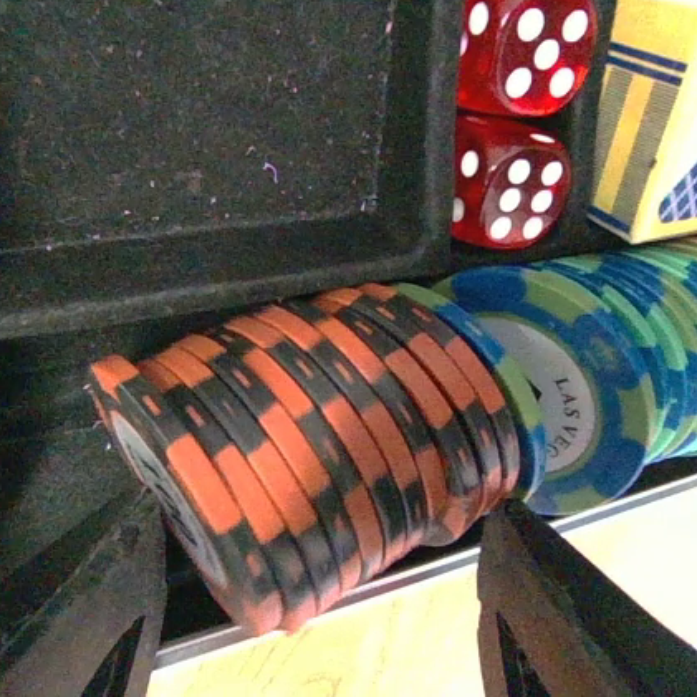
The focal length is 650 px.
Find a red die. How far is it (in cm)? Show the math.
Position in the image: (512, 168)
Opposite edges: (509, 249), (514, 123)
Size in the image = sqrt((514 - 509)**2 + (249 - 123)**2) = 126 px
Real size ~ 1.9 cm
Depth = focal length * real size / size in the image = 650 * 1.9 / 126 = 9.8 cm
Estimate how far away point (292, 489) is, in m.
0.073
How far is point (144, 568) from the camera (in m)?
0.088
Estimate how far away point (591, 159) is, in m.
0.103
